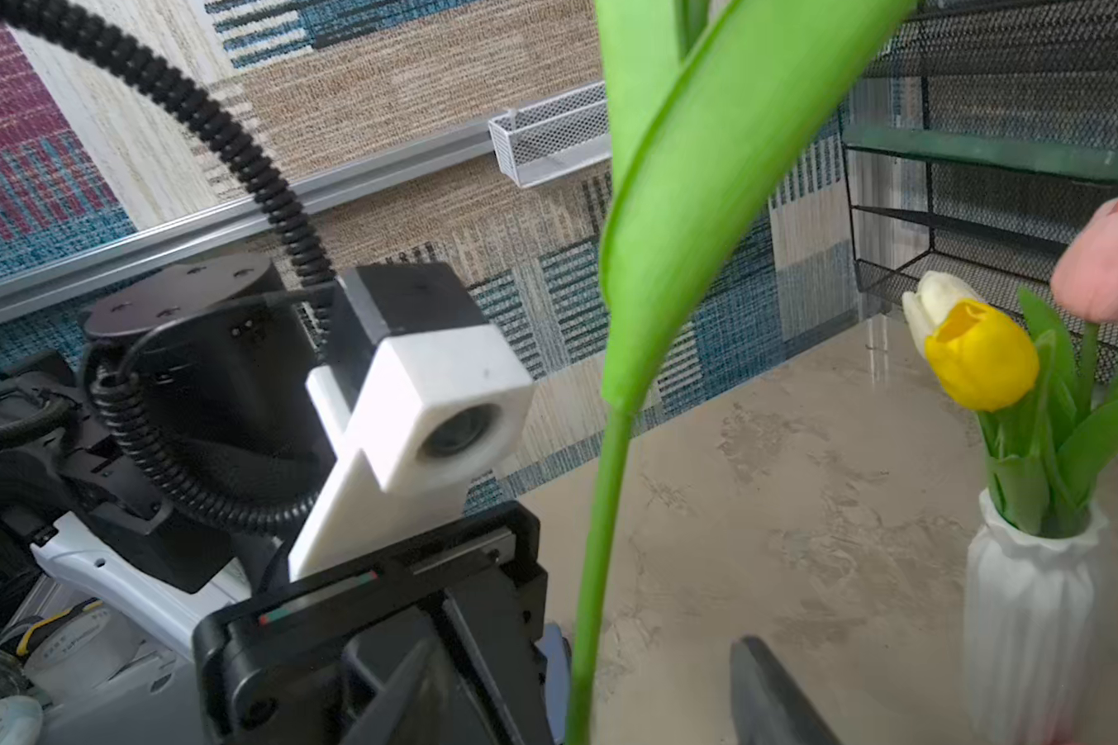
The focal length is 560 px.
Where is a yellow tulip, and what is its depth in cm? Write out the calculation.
Location: (981, 353)
Opposite edges: (942, 323), (1023, 396)
Size in the image = √((1023 − 942)² + (396 − 323)²) = 109 px
Actual size ≈ 4.2 cm
Depth = focal length × actual size ÷ size in the image = 560 × 4.2 ÷ 109 = 21.6 cm
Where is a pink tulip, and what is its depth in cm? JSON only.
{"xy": [1107, 277], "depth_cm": 21.9}
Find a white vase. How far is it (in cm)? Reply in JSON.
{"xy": [1030, 577], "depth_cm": 29.1}
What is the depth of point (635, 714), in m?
0.449
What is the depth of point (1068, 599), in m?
0.288
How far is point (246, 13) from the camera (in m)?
0.497
